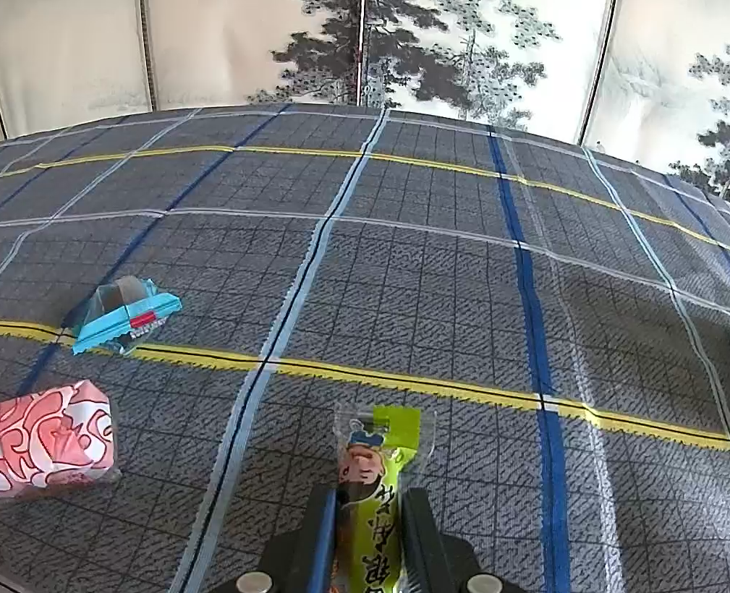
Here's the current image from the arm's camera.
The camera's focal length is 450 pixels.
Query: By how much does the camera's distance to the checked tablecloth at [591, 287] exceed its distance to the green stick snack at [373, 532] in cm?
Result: Estimated 11.7 cm.
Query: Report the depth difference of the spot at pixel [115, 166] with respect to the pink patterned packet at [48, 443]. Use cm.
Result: It's 22.5 cm deeper.
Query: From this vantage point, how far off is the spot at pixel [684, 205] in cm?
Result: Roughly 35.6 cm.
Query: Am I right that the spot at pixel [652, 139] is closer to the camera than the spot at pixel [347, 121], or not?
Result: No.
